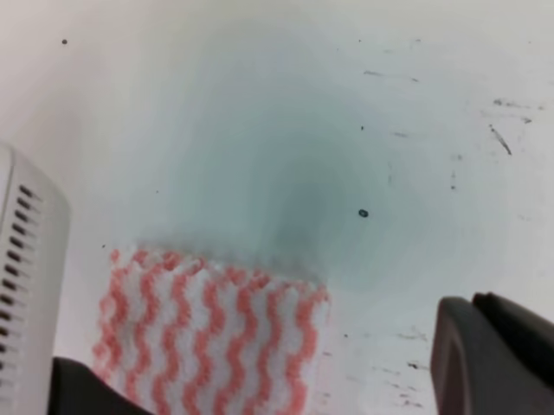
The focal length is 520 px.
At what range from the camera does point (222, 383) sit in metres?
0.214

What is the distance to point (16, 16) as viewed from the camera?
25.0 cm

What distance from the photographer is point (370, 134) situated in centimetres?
21.9

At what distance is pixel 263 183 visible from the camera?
8.97 inches

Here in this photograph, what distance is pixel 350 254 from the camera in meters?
0.217

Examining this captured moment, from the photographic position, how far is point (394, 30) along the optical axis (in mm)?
215

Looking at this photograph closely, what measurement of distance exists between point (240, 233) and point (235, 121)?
4.9cm

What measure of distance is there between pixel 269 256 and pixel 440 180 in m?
0.076

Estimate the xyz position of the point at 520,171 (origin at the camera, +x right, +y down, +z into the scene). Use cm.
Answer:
(9.8, -2.0, 20.7)

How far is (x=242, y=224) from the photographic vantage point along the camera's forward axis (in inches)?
8.97

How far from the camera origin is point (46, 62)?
24.7 centimetres

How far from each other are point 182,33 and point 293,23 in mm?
50

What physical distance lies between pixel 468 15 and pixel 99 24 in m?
0.160

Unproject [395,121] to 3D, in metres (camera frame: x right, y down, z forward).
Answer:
(0.052, -0.042, 0.217)

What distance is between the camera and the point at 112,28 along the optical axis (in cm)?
24.1

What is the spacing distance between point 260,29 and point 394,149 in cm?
7.7

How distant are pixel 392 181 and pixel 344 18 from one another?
7.0 cm

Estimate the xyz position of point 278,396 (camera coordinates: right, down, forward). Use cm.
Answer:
(0.4, 6.8, 20.9)
